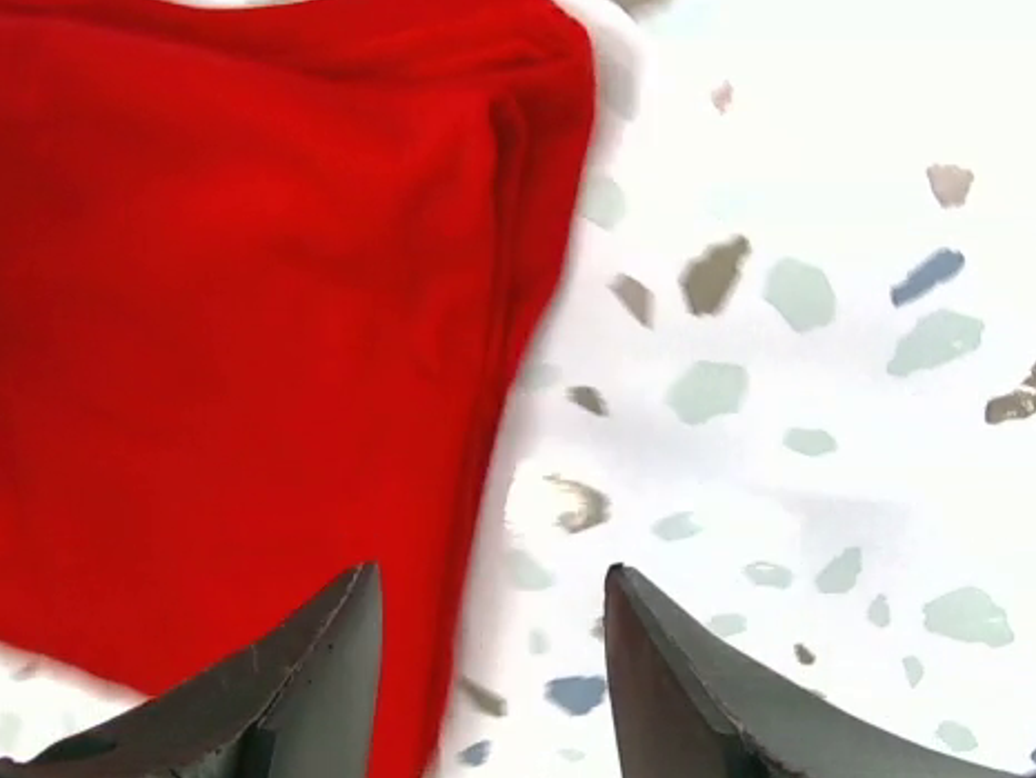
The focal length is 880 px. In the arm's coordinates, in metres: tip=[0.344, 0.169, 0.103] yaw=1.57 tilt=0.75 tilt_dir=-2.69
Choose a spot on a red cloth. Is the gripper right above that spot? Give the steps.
Red cloth: at (245, 245)
Going straight down, the gripper lands at: (618, 482)
Gap right in the image ≈ -0.098 m
Gap up in the image ≈ 0.061 m
Image right, in the arm's axes = (cos(yaw), sin(yaw)) = (cos(1.57), sin(1.57)) = (0.001, 1.000)
Image up, in the arm's axes = (-sin(yaw), cos(yaw)) = (-1.000, 0.001)
Move = gap right × image right + gap up × image up = -0.098 × (0.001, 1.000) + 0.061 × (-1.000, 0.001) = (-0.061, -0.098) m
Goal = tip + move = (0.344, 0.169) + (-0.061, -0.098) = (0.283, 0.071) m
Length of the move = √((-0.061)² + (-0.098)²) = 0.115 m
Lined up (within 0.02 m)? 0.115 ≥ 0.02, so no
